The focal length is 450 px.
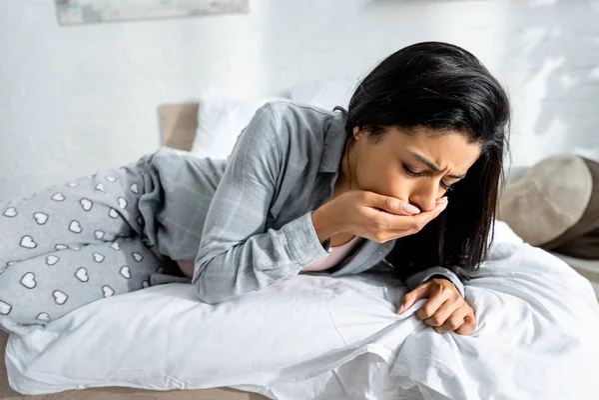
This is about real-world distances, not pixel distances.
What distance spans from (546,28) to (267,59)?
1.11m

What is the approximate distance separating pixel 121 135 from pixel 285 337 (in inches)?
66.9

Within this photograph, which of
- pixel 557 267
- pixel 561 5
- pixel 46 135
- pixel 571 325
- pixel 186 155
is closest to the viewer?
pixel 571 325

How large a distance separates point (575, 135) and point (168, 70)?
68.6 inches

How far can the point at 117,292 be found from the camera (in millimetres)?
875

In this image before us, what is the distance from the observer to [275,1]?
1.84 meters

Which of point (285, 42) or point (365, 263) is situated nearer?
point (365, 263)

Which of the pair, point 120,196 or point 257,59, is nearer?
point 120,196

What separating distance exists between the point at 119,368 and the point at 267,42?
58.7 inches

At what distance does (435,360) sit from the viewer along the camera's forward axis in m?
0.70

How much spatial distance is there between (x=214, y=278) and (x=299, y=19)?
1395 mm

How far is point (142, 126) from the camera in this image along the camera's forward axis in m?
2.10

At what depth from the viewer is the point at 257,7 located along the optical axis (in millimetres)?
1856

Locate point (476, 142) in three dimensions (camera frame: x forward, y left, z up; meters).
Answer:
(0.67, -0.26, 0.09)

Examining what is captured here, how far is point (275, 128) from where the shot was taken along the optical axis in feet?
2.58

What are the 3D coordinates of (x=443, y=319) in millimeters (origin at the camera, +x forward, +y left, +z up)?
(763, -245, -203)

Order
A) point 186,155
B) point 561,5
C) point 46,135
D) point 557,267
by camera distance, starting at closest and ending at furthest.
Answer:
1. point 557,267
2. point 186,155
3. point 561,5
4. point 46,135

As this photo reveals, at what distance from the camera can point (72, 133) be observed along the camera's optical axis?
2.15 metres

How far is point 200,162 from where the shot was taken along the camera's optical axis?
104 centimetres

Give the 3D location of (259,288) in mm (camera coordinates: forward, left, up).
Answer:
(776, 70, -153)

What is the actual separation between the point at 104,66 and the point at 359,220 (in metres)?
1.77

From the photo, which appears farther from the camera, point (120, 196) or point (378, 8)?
point (378, 8)

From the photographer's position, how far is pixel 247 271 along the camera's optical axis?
749mm
